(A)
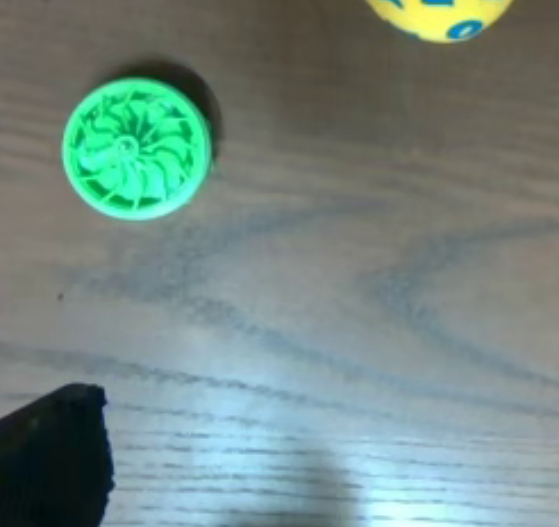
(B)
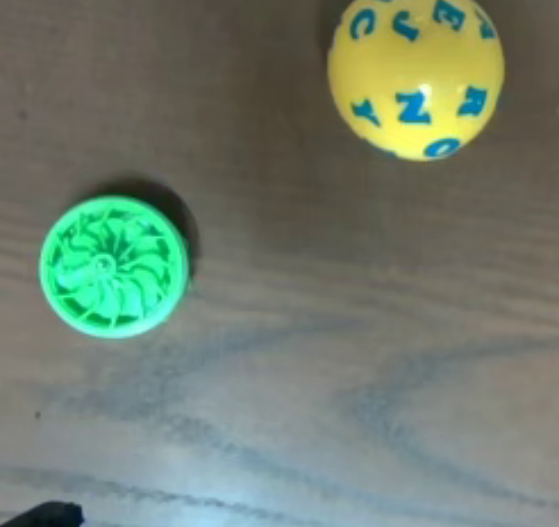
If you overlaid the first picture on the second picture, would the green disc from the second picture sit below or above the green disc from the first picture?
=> Below.
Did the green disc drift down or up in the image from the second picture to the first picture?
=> Up.
